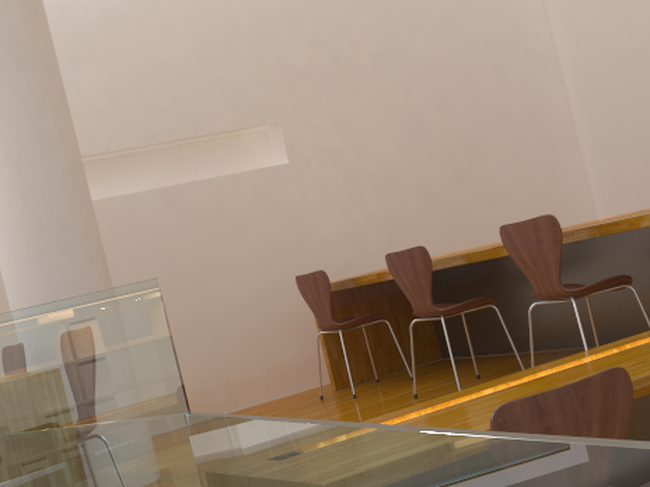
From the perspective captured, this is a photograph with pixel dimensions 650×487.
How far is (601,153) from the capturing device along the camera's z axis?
27.8 ft

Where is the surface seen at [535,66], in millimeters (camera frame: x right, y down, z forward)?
(1467, -1233, 8594)

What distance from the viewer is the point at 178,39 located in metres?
7.48

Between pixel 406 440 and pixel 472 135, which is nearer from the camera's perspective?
pixel 406 440

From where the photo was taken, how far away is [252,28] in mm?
7702

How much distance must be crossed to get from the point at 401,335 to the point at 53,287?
272 cm

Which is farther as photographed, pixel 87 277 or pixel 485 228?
pixel 485 228

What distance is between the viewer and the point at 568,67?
28.3ft

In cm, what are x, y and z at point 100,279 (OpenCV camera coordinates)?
(-93, 15, 520)

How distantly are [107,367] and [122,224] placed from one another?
396 centimetres

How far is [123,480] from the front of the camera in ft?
10.8

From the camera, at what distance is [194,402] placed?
7.25 meters

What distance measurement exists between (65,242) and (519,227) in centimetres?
184

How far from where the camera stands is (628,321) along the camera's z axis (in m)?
5.79

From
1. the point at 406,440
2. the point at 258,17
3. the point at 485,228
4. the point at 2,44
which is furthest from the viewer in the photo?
the point at 485,228

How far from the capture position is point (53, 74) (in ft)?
17.2

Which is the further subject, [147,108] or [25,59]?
[147,108]

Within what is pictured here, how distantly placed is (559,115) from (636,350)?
5157 millimetres

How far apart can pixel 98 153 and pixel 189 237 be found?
0.71 meters

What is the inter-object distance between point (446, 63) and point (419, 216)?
3.51 feet

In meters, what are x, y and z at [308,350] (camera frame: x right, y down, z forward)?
(-0.10, 0.65, 7.59)

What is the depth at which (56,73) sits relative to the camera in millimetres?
5266

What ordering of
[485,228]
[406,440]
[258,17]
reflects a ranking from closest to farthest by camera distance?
1. [406,440]
2. [258,17]
3. [485,228]
